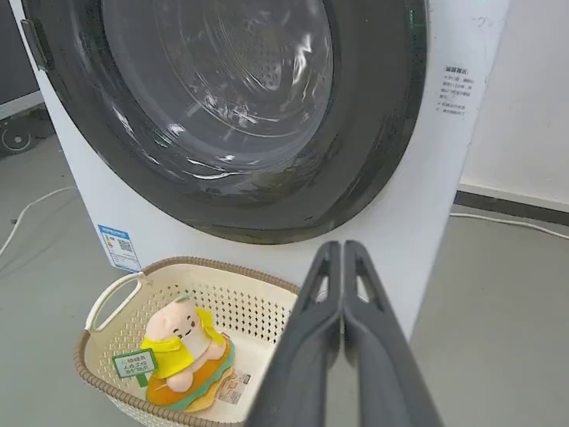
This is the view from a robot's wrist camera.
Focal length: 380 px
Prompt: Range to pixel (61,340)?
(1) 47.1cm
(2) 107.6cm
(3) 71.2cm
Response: 3

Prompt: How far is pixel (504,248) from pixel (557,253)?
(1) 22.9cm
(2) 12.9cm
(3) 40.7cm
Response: 2

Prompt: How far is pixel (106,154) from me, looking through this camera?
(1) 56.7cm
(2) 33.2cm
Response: 1

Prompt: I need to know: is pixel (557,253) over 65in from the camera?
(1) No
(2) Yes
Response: 1

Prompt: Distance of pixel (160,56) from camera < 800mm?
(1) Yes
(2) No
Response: 1

